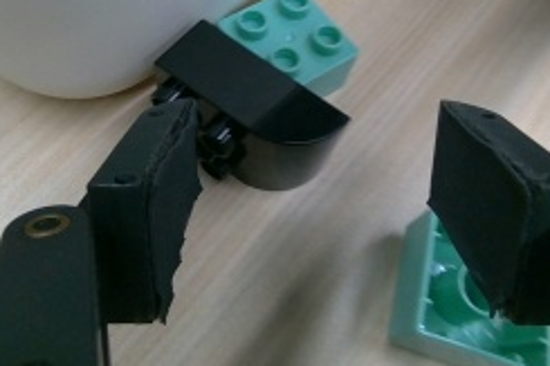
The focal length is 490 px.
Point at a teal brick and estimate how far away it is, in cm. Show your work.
Position in the image: (281, 28)
Endpoints: (253, 4), (348, 68)
Size in the image = √((348 - 253)² + (68 - 4)²) = 115 px
Physical size ≈ 3.4 cm
Depth = focal length × physical size / size in the image = 490 × 3.4 / 115 = 14.5 cm
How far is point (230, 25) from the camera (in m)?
0.144
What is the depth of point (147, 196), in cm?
7.2
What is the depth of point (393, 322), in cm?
12.4
